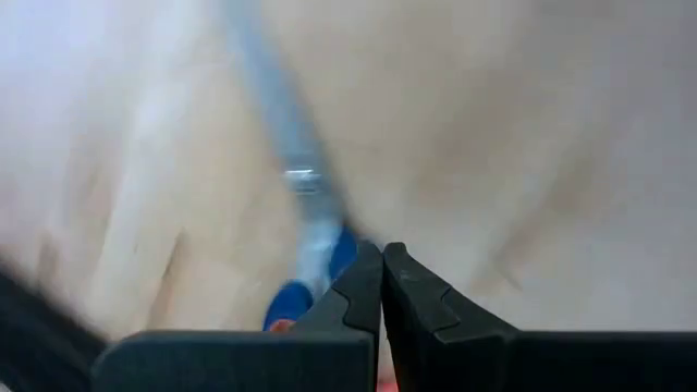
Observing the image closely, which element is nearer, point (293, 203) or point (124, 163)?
point (293, 203)

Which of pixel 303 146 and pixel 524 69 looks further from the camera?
pixel 303 146

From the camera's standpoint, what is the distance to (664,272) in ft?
0.427

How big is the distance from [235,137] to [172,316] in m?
0.123

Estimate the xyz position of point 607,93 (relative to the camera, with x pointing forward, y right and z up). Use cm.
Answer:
(11.9, 8.7, 3.6)

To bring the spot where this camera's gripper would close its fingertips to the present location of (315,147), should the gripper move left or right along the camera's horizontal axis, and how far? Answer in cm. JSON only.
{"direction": "left", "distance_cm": 2.6}

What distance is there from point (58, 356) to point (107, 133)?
0.172m

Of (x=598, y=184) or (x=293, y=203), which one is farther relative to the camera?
(x=293, y=203)

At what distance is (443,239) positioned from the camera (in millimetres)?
150

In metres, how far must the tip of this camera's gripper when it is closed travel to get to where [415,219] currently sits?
0.046

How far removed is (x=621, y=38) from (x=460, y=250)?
9.2 centimetres

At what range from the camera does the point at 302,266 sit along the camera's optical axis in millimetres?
174

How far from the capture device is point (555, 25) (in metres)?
0.117

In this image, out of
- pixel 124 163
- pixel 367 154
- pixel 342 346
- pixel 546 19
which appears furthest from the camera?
pixel 124 163

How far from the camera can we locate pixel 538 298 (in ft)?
0.480

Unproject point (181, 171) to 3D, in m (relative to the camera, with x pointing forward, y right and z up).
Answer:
(0.178, -0.086, 0.014)

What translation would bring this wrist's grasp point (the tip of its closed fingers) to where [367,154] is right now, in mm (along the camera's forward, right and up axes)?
(39, -3, 38)

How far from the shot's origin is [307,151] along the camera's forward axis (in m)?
0.155

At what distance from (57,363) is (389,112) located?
0.939 ft

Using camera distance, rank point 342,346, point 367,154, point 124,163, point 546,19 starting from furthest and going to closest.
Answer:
point 124,163 > point 367,154 > point 546,19 > point 342,346

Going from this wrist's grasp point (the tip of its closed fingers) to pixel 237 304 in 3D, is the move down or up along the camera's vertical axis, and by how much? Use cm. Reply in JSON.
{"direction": "down", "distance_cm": 3.9}

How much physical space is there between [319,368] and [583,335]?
1.06 inches

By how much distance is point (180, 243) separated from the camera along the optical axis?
0.630 feet

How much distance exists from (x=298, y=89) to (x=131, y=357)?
12.9 cm

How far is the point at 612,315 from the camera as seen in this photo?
0.458ft

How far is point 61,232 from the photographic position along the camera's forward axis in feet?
0.714

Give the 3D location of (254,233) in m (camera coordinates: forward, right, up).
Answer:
(0.177, -0.048, -0.017)
